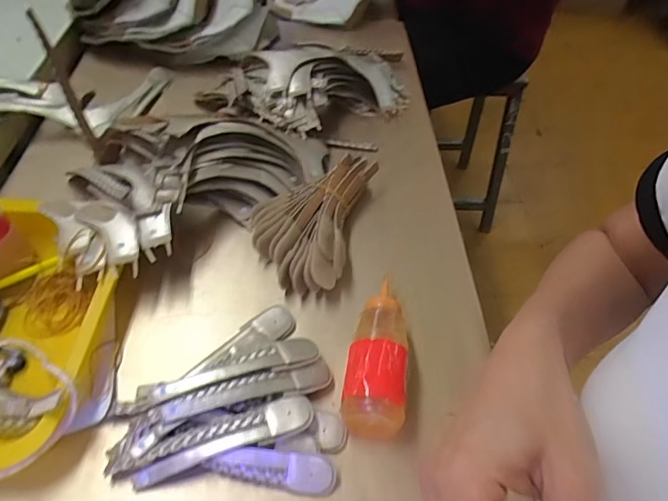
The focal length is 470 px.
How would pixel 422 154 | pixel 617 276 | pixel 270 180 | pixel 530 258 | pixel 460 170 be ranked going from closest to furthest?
1. pixel 617 276
2. pixel 270 180
3. pixel 422 154
4. pixel 530 258
5. pixel 460 170

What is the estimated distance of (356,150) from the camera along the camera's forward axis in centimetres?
61.7

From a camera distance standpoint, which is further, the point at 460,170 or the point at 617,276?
the point at 460,170

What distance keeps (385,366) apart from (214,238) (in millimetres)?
244

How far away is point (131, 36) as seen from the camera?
0.691 meters

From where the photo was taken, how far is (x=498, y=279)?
1382mm

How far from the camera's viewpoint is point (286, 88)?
0.591 meters

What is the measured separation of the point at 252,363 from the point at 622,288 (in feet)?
0.936

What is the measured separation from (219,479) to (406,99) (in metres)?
0.545

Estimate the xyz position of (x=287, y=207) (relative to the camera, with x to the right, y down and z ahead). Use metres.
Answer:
(-0.050, -0.045, 0.502)

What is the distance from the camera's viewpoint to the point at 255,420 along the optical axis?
1.211 feet

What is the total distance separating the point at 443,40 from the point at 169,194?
2.026 ft

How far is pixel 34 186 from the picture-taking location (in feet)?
1.825

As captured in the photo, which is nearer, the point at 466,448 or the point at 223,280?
the point at 466,448

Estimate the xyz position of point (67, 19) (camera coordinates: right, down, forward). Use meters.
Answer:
(-0.421, -0.364, 0.748)

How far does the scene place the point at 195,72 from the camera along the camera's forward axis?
0.713 metres

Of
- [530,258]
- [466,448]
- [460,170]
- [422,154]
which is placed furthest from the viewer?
[460,170]

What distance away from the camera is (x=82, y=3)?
714 mm

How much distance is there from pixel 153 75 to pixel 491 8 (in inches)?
24.00

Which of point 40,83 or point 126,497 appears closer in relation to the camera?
point 126,497

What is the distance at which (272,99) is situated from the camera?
0.582m

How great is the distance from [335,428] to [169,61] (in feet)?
2.031

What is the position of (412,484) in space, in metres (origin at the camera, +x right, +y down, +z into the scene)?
(0.060, 0.180, 0.365)
